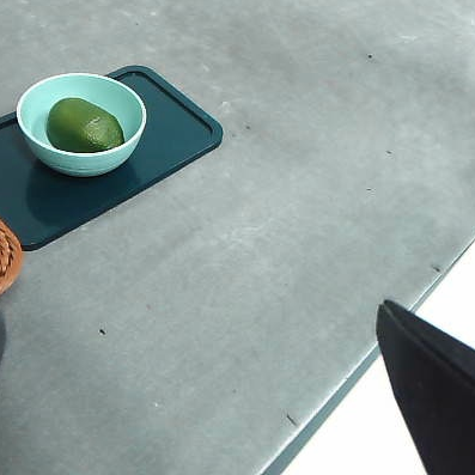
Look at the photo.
The correct sideways move for the gripper to line up with the teal bowl at (42, 133) is to the left.
To line up with the gripper, the avocado at (84, 126) must be moved to the right in this image.
